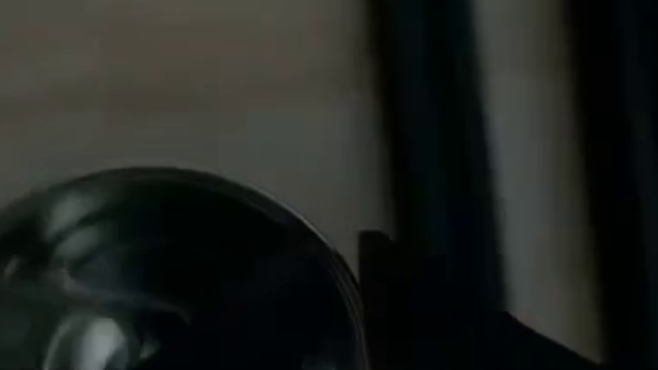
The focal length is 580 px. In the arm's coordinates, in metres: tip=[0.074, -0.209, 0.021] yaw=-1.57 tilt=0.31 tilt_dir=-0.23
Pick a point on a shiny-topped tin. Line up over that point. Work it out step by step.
Shiny-topped tin: at (136, 292)
Spot straight below the gripper: (312, 217)
Gap right in the picture ≈ -0.042 m
Gap up in the picture ≈ -0.017 m
Picture right, in the arm's axes = (cos(yaw), sin(yaw)) = (cos(-1.57), sin(-1.57)) = (0.001, -1.000)
Picture up, in the arm's axes = (-sin(yaw), cos(yaw)) = (1.000, 0.001)
Move = gap right × picture right + gap up × picture up = -0.042 × (0.001, -1.000) + (-0.017) × (1.000, 0.001) = (-0.017, 0.042) m
Target = tip + move = (0.074, -0.209) + (-0.017, 0.042) = (0.057, -0.167) m
Distance to move = √((-0.017)² + 0.042²) = 0.045 m
Already lined up (within 0.02 m)? 0.045 ≥ 0.02, so no
